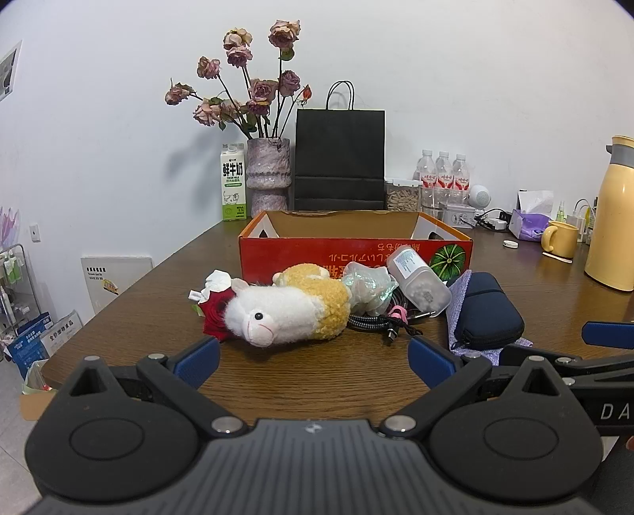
**Question:** the plush toy located at (307, 304), width
In centimetres, please.
**Answer:** 11.7 centimetres

**Question:** The plush toy located at (307, 304) or the black paper bag, which one's closer?
**Answer:** The plush toy

**Question:** Any idea how far the white-green milk carton located at (232, 156) is from the plush toy located at (307, 304)? In centimetres, please.
**Answer:** 69.8 centimetres

**Question:** Who's closer to the camera, the red cardboard box or the white-green milk carton?
**Answer:** The red cardboard box

